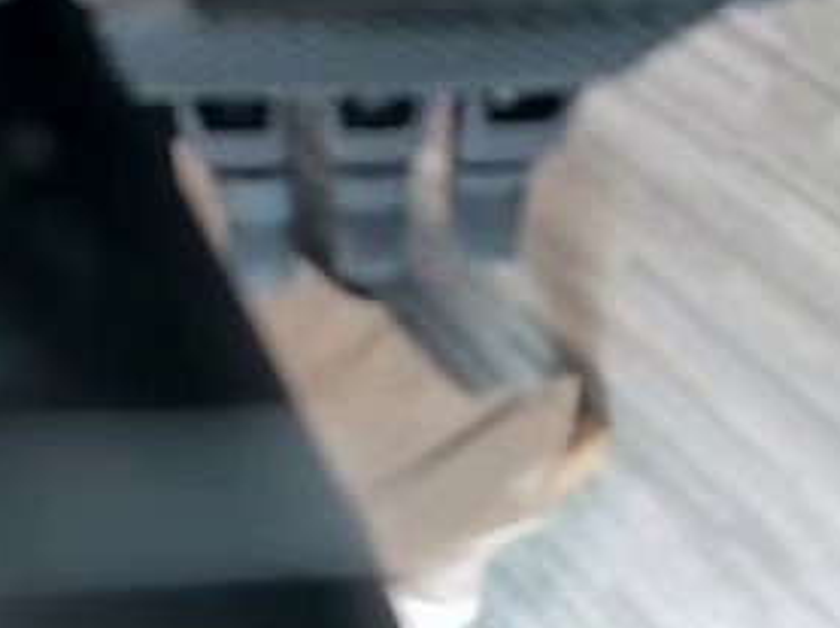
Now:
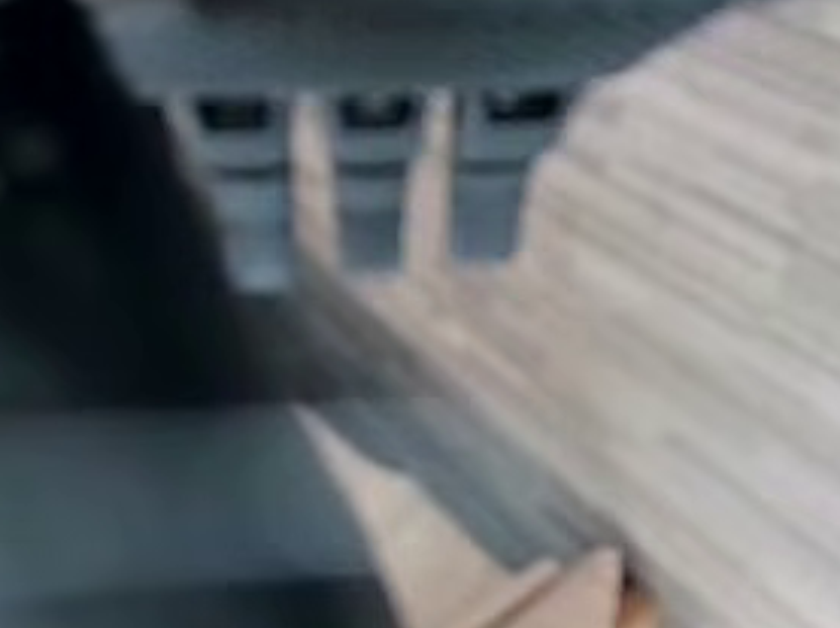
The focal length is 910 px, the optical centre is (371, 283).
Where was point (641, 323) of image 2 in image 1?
[617, 147]
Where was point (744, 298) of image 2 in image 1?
[721, 122]
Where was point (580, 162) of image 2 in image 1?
out of view
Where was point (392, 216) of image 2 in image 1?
on the gripper
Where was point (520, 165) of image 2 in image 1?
on the gripper
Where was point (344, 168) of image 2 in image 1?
on the gripper
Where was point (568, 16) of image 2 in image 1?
on the gripper
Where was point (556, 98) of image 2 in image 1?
on the gripper
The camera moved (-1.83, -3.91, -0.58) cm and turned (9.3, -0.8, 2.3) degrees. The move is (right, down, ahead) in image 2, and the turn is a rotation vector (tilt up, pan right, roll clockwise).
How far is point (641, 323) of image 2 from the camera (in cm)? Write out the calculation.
In image 1: (617, 147)
Lens distortion: small
With the camera's turn undone = (617, 147) rotated by (-9.3, 0.8, -2.3) degrees = (625, 286)
Parallax in y = 286 - 323 = -37 px
Pixels from centre = 286 - 283 = 3 px
Depth = (focal length · move down - pixels from centre · move ahead) / parallax = (910 · (-3.91) - 3 · (-0.58)) / (-37) = (-3558.1 - (-1.74)) / (-37) = -3556.36 / (-37) = 96.1 cm
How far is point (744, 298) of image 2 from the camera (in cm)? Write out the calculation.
In image 1: (721, 122)
Lens distortion: small
With the camera's turn undone = (721, 122) rotated by (-9.3, 0.8, -2.3) degrees = (726, 257)
Parallax in y = 257 - 298 = -41 px
Pixels from centre = 257 - 283 = -26 px
Depth = (focal length · move down - pixels from centre · move ahead) / parallax = (910 · (-3.91) - (-26) · (-0.58)) / (-41) = (-3558.1 - 15.08) / (-41) = -3573.18 / (-41) = 87.2 cm
